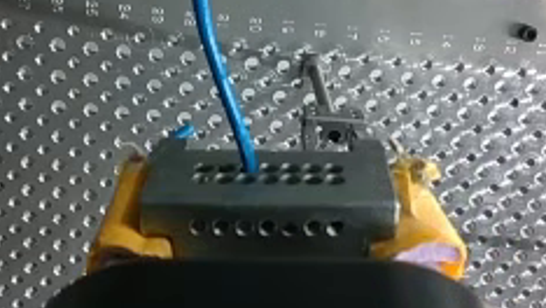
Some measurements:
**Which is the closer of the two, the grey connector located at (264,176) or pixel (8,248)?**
grey connector located at (264,176)

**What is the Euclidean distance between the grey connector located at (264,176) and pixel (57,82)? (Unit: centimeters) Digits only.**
35.0

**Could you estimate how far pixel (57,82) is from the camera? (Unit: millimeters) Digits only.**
441

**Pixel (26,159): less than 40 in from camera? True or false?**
true

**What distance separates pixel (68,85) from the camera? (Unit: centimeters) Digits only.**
44.1

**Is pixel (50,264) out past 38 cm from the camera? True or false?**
true

